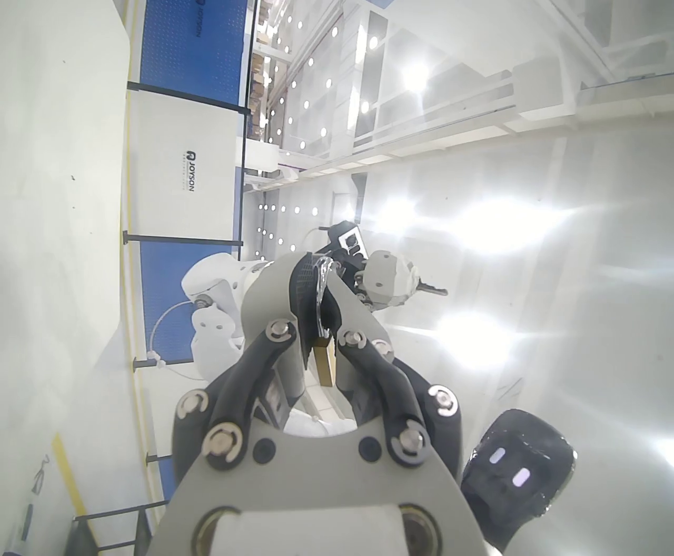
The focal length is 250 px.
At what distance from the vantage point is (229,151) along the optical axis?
2800mm

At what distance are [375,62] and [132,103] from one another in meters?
5.456

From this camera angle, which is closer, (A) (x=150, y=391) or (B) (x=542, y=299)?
(A) (x=150, y=391)

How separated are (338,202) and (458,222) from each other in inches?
145.11

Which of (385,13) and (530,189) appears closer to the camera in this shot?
(385,13)

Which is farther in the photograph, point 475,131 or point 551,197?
point 475,131

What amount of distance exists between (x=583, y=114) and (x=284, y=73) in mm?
7560

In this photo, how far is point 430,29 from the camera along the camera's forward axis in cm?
309.2

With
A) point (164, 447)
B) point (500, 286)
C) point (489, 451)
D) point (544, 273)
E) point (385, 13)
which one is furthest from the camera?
point (500, 286)

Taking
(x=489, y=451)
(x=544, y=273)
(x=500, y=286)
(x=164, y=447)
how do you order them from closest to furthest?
(x=489, y=451)
(x=164, y=447)
(x=544, y=273)
(x=500, y=286)

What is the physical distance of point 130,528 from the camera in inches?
87.41

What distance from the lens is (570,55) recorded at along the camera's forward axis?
2949 mm

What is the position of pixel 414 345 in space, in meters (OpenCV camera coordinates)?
(1.930, 1.479, 5.533)

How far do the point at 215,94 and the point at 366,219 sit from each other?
503.5 centimetres

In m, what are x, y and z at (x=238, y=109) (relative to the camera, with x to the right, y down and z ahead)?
(-0.984, -1.867, 2.716)

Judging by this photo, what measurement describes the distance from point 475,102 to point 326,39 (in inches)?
181.92

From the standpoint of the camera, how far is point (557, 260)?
3755 millimetres

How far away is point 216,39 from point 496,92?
4292 mm

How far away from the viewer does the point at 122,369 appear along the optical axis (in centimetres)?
258.8

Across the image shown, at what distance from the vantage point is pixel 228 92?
2634 millimetres

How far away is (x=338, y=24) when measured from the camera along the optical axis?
5836mm

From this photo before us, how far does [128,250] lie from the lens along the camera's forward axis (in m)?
2.712

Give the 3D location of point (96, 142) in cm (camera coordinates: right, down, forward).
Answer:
(-36.3, -21.3, 36.8)
